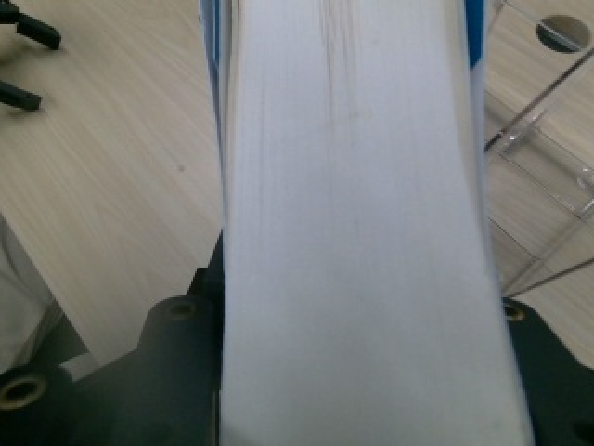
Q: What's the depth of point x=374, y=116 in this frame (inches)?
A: 3.1 in
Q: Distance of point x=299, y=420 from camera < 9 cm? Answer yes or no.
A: yes
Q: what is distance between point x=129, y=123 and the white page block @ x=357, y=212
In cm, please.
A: 37.3 cm
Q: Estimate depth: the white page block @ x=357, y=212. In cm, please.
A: 7.3 cm
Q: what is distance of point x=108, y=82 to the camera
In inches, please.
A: 16.1 in
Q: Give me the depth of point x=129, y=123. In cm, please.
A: 38.8 cm
